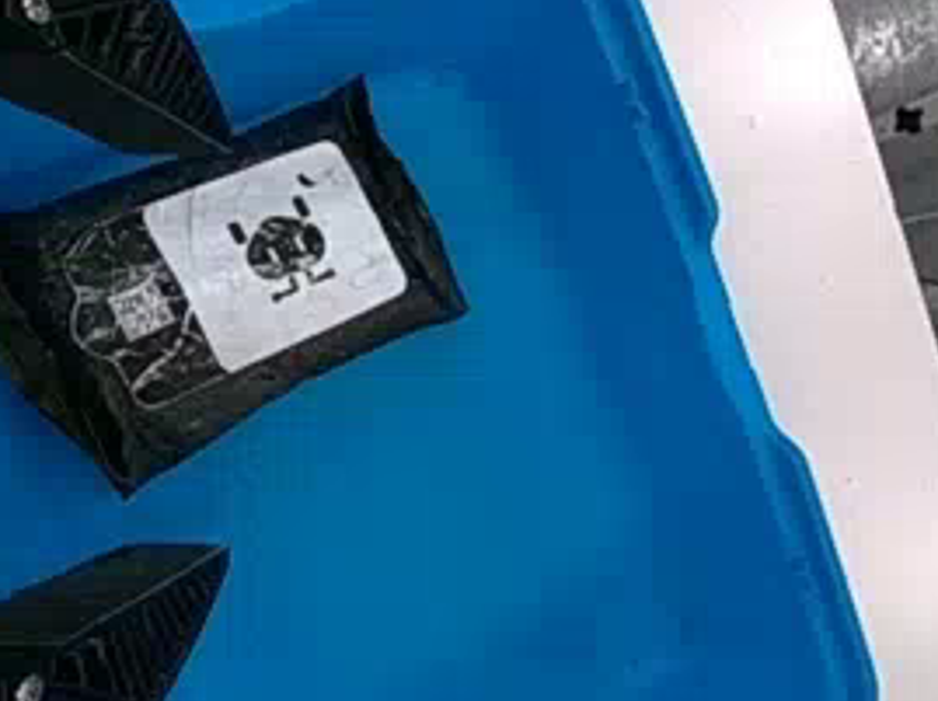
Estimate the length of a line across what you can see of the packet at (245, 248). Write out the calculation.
True size ~ 13.5 cm
Opposite edges: (4, 369), (403, 170)
Size in pixels = sqrt((403 - 4)**2 + (369 - 170)**2) = 446 px
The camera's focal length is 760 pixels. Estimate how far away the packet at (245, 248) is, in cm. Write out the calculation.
Depth = focal length * true size / size in pixels = 760 * 13.5 / 446 = 23.0 cm
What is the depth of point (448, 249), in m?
0.286
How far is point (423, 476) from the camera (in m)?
0.281
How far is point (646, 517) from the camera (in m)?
0.324
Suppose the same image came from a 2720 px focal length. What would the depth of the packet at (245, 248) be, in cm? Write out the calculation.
Depth = focal length * true size / size in pixels = 2720 * 13.5 / 446 = 82.3 cm
